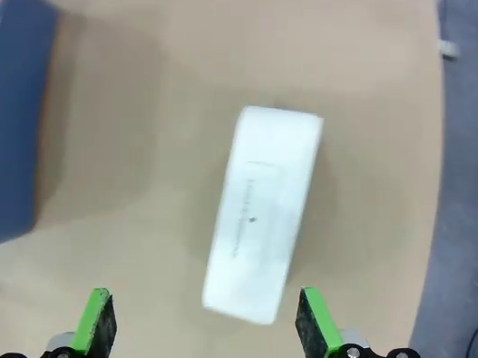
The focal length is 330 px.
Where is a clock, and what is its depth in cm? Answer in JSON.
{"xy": [261, 214], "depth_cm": 18.3}
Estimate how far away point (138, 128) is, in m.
0.28
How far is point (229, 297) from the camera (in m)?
0.19
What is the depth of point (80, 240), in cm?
29.6
